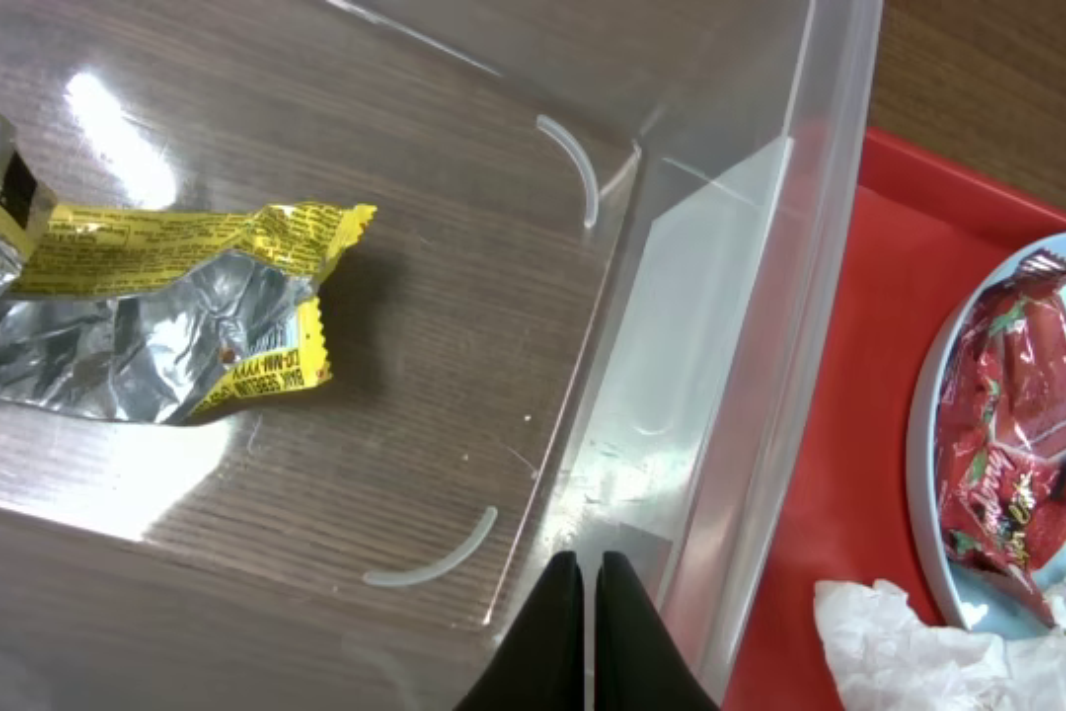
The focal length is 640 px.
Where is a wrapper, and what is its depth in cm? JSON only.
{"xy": [1017, 433], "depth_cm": 21.8}
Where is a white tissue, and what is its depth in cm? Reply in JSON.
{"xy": [907, 664], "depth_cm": 17.8}
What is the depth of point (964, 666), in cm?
18.1
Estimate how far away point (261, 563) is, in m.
0.161
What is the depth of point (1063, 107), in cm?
27.6
